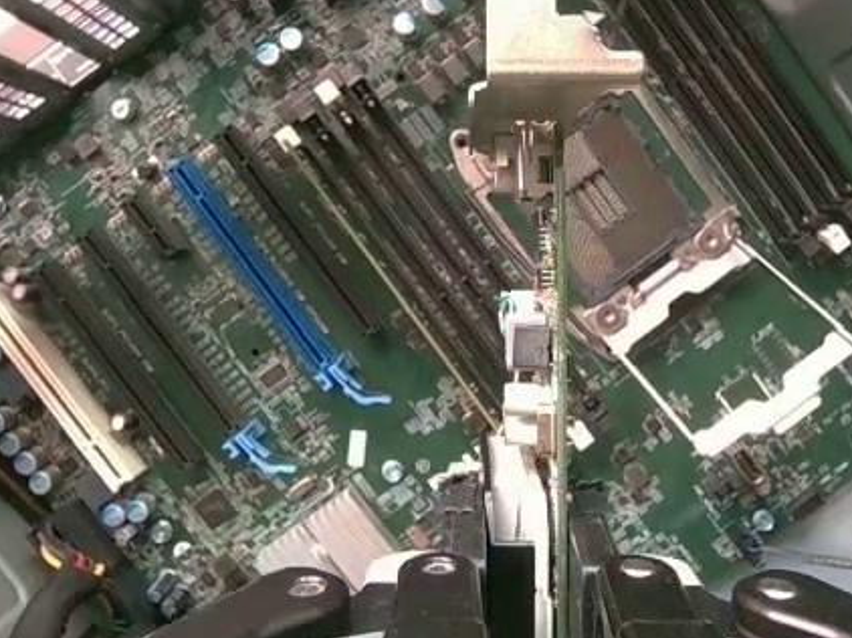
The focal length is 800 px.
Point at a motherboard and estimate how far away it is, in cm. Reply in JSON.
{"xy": [225, 289], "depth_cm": 29.0}
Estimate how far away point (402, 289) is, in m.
0.28
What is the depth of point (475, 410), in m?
0.29
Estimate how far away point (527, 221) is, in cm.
29.1
